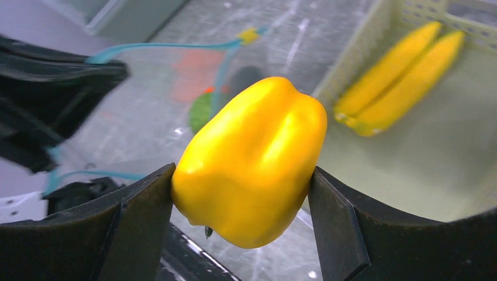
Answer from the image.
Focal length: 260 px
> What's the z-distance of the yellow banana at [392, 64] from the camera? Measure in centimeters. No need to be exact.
31 cm.
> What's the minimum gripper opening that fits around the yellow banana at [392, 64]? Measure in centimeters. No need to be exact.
3 cm.
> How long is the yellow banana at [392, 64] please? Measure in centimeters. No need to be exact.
16 cm.
